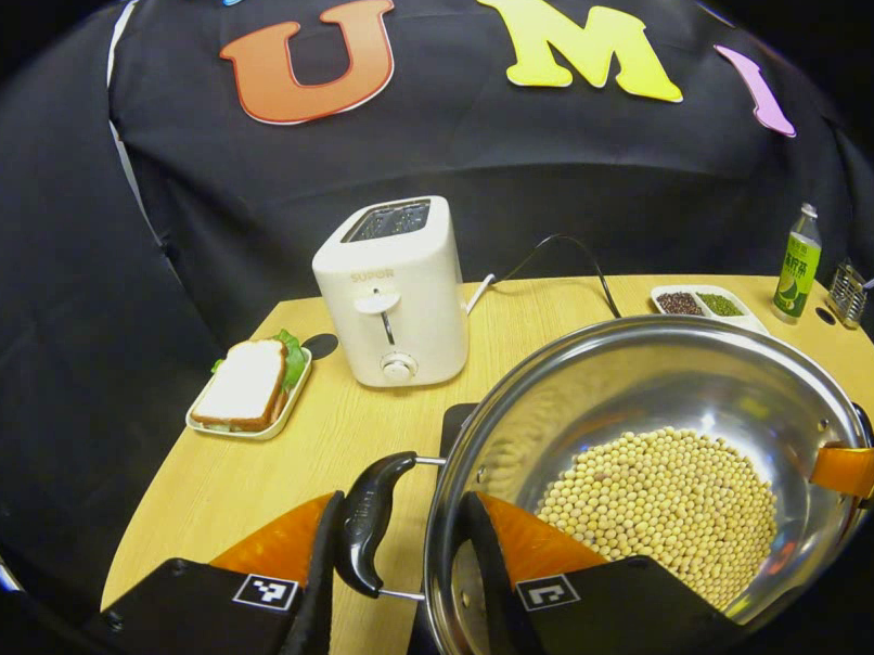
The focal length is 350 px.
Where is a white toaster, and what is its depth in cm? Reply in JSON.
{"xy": [388, 274], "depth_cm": 25.9}
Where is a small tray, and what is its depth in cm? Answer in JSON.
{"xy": [292, 396], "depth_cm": 32.6}
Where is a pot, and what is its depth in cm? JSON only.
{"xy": [639, 374], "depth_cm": 18.7}
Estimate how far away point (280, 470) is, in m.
0.271
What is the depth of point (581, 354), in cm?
17.7
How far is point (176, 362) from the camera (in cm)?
55.6
